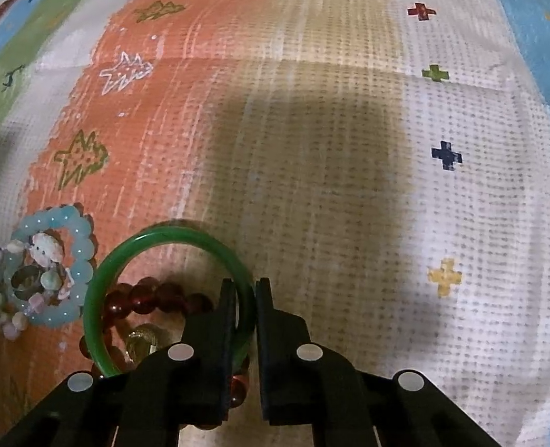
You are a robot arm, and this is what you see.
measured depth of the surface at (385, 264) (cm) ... 12.9
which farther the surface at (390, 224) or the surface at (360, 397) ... surface at (390, 224)
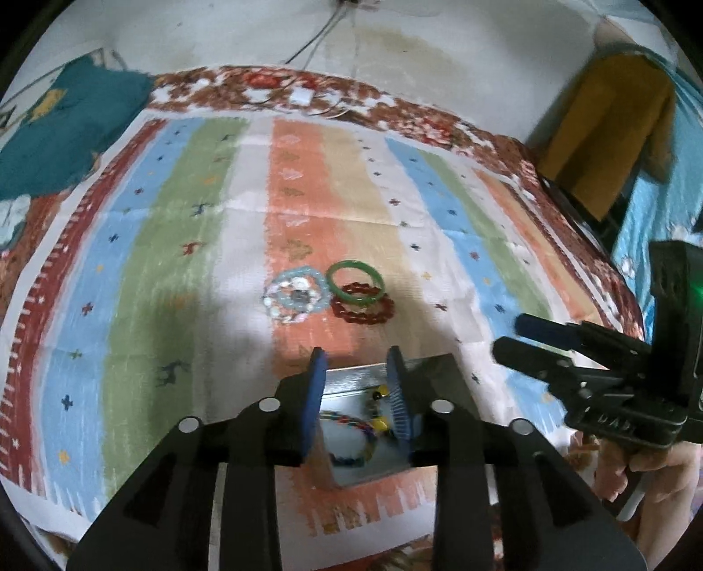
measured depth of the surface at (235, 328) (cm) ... 25.8
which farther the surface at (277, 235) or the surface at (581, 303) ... surface at (581, 303)
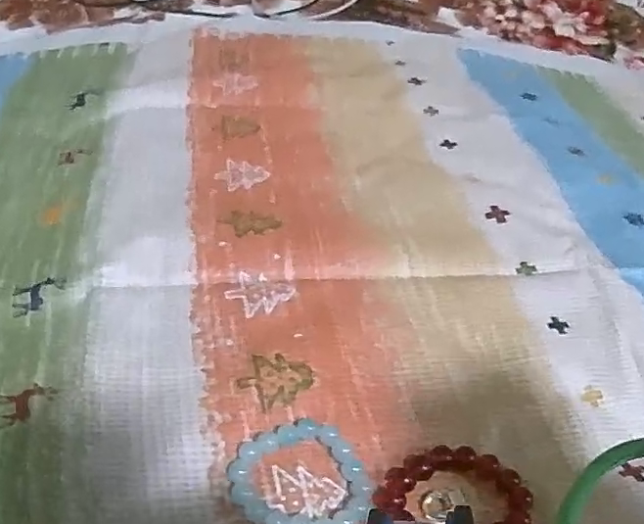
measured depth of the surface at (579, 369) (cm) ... 35.8
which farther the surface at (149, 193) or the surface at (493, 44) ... surface at (493, 44)
